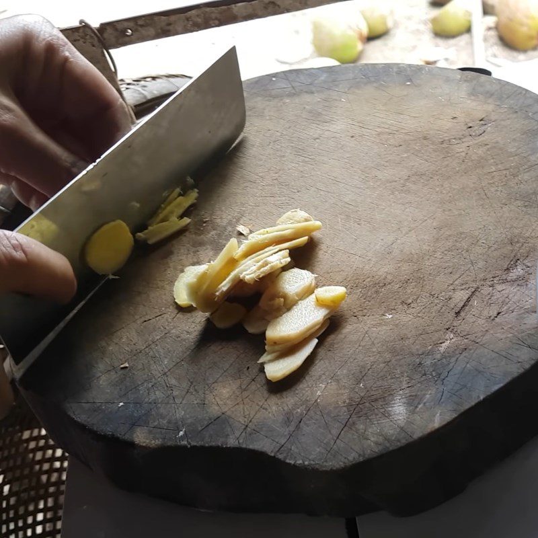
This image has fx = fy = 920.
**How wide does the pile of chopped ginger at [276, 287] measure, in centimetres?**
about 7.4 centimetres

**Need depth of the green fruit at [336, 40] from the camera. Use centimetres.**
about 101.1 centimetres

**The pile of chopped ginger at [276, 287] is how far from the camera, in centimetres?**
about 53.5 centimetres

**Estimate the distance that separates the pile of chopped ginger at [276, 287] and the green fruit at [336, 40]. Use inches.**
about 21.6 inches

